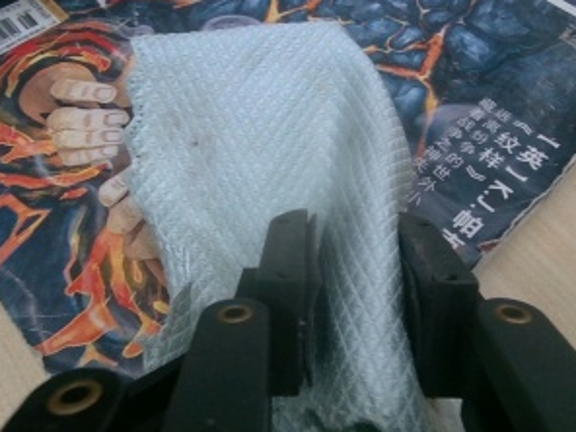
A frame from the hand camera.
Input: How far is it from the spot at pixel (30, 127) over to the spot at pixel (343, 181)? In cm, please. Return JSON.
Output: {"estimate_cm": 10.1}
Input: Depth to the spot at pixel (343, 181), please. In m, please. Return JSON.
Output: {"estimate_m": 0.096}
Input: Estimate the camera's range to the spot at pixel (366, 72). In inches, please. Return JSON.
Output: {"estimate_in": 4.4}
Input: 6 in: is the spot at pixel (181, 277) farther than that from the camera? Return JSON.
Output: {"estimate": false}
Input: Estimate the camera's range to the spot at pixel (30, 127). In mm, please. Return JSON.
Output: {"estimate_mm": 134}
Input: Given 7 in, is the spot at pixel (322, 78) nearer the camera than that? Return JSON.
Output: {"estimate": true}
